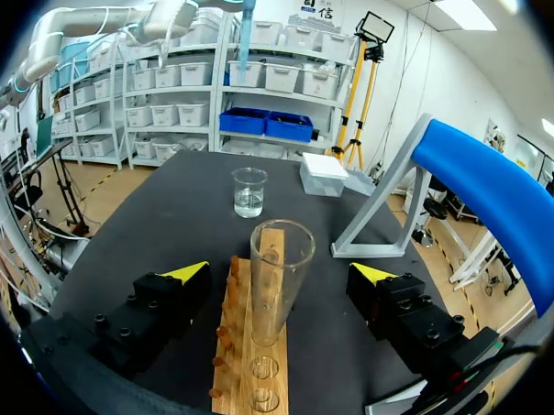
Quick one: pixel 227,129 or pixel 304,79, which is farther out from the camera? pixel 227,129
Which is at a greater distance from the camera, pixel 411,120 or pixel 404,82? pixel 411,120
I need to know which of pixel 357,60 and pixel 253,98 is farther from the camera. pixel 253,98
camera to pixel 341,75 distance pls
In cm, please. 160 cm
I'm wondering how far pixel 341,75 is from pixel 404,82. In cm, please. 97 cm
